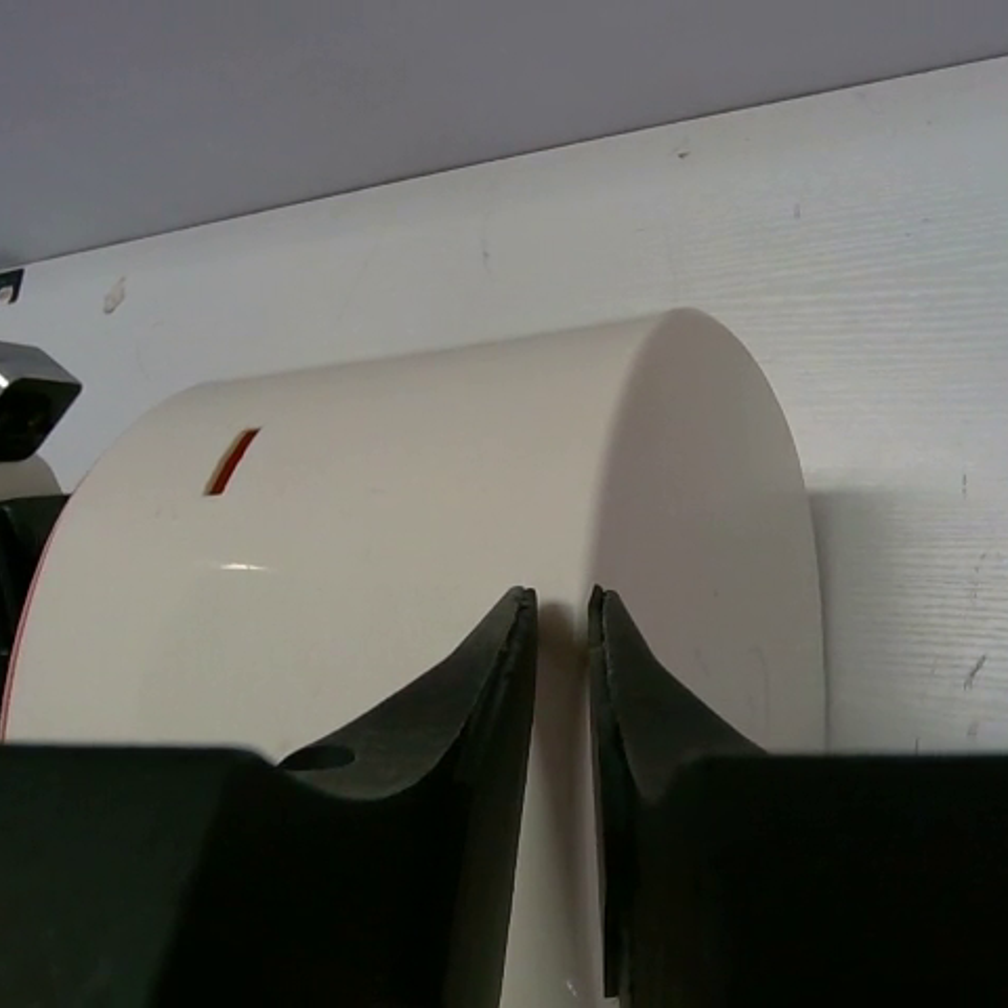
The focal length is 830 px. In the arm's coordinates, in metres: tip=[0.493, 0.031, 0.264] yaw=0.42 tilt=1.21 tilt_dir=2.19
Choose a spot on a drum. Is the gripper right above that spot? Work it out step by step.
Drum: at (347, 568)
Going straight down, the gripper lands at: (695, 647)
Gap right in the image ≈ -0.055 m
Gap up in the image ≈ 0.012 m
Image right, in the arm's axes = (cos(yaw), sin(yaw)) = (cos(0.42), sin(0.42)) = (0.913, 0.408)
Image up, in the arm's axes = (-sin(yaw), cos(yaw)) = (-0.408, 0.913)
Move = gap right × image right + gap up × image up = -0.055 × (0.913, 0.408) + 0.012 × (-0.408, 0.913) = (-0.055, -0.011) m
Goal = tip + move = (0.493, 0.031) + (-0.055, -0.011) = (0.438, 0.020) m
Length of the move = √((-0.055)² + (-0.011)²) = 0.056 m
Lined up (within 0.02 m)? 0.056 ≥ 0.02, so no
